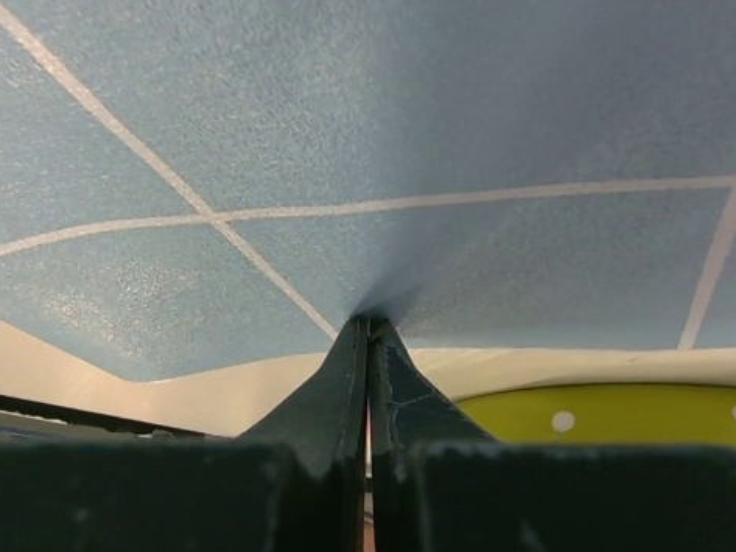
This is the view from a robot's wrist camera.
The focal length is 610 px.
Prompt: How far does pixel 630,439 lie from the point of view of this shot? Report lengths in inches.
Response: 6.2 in

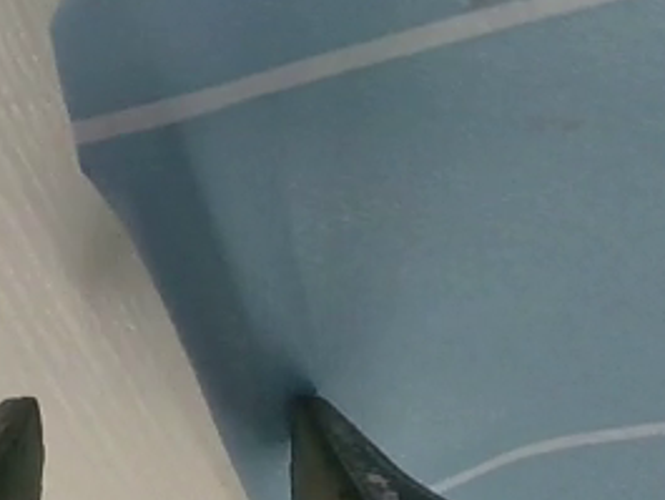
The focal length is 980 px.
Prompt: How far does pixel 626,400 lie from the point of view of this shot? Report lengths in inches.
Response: 6.4 in

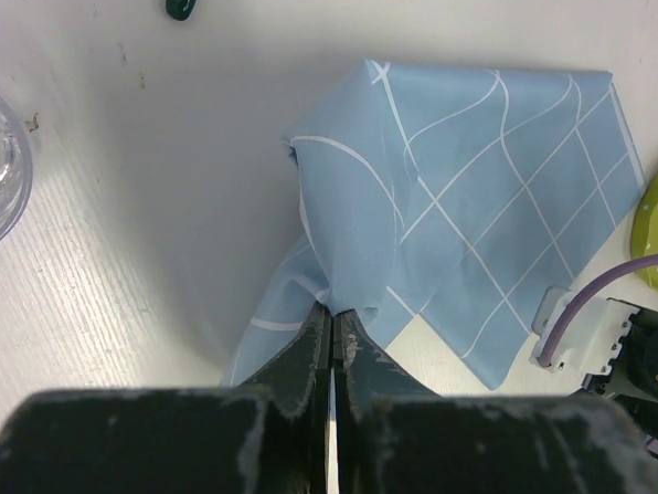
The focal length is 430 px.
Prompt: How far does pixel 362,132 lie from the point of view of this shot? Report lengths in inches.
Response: 7.0 in

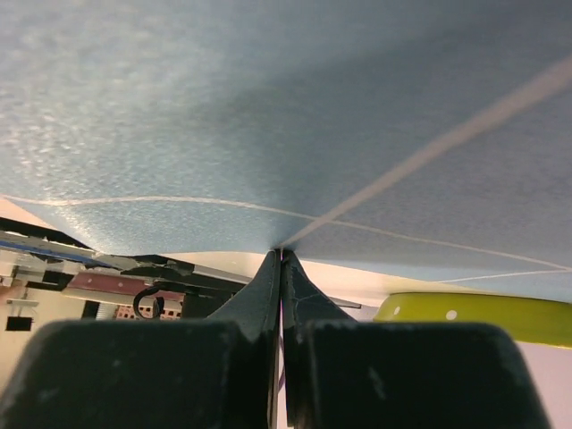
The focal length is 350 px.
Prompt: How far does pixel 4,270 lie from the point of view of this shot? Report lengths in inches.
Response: 25.8 in

